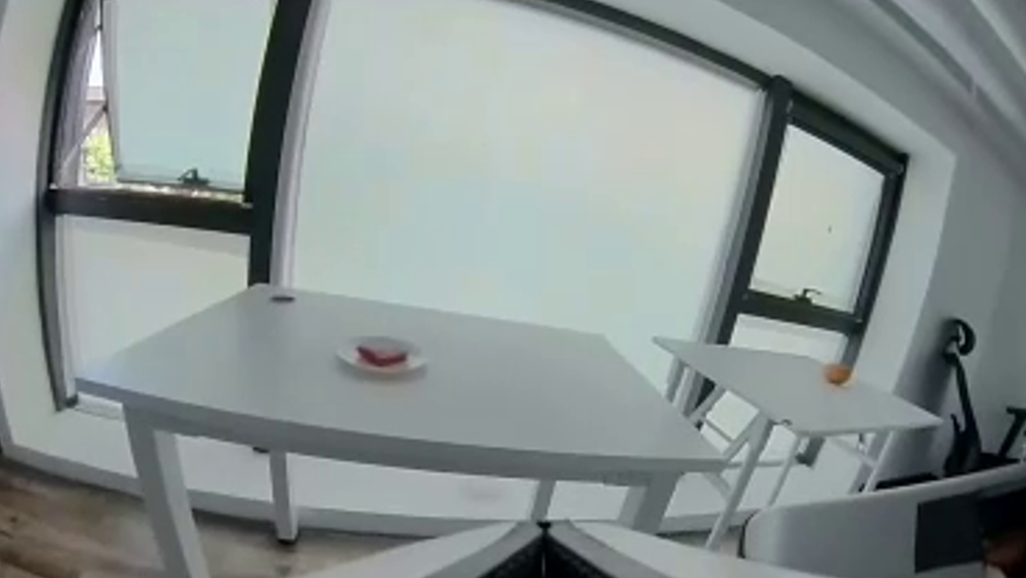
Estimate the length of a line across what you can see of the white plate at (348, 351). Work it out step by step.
Real size ≈ 13.2 cm
Edge pixels: (340, 357), (424, 357)
Size in pixels = 424 - 340 = 84 px
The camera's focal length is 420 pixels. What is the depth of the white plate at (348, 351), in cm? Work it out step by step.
Distance = focal length * real size / size in pixels = 420 * 13.2 / 84 = 66.0 cm
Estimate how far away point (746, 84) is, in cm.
135.2
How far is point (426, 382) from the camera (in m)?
0.598
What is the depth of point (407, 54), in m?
1.097
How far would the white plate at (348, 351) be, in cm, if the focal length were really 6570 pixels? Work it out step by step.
Distance = focal length * real size / size in pixels = 6570 * 13.2 / 84 = 1032.4 cm
